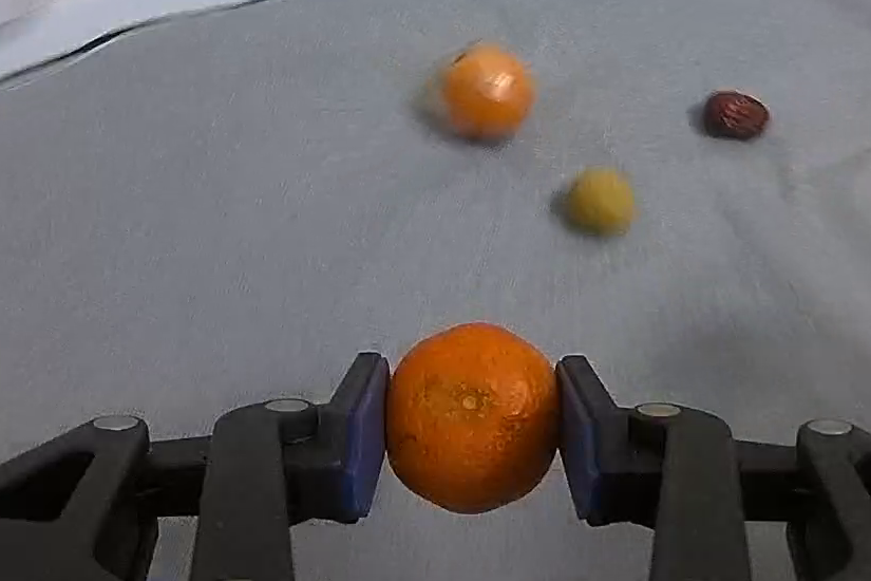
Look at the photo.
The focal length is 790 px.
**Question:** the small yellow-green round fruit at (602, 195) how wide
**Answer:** 28 mm

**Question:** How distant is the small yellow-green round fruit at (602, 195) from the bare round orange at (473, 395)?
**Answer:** 189 mm

